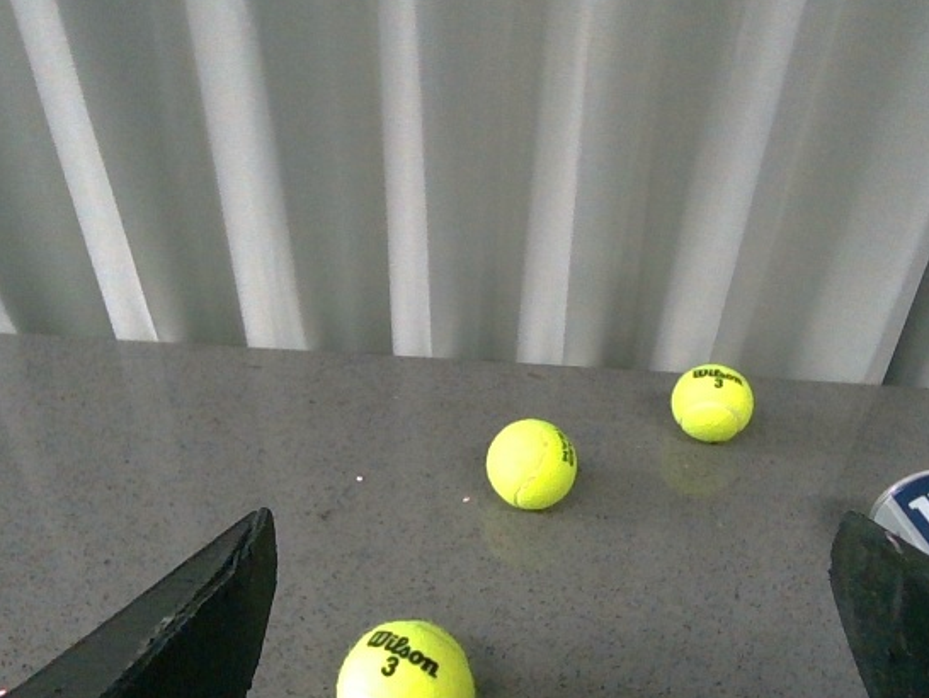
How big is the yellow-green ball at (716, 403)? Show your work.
True span ≈ 6.8 cm
Endpoints: (671, 403), (752, 403)
Apparent span = 752 − 671 = 81 px
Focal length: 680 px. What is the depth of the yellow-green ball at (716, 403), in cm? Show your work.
Distance = focal length × true span / apparent span = 680 × 6.8 / 81 = 57.1 cm
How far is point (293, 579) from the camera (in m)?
0.439
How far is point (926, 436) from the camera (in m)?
0.643
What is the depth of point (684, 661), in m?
0.402
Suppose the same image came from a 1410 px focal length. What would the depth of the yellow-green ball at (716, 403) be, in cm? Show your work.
Distance = focal length × true span / apparent span = 1410 × 6.8 / 81 = 118.4 cm
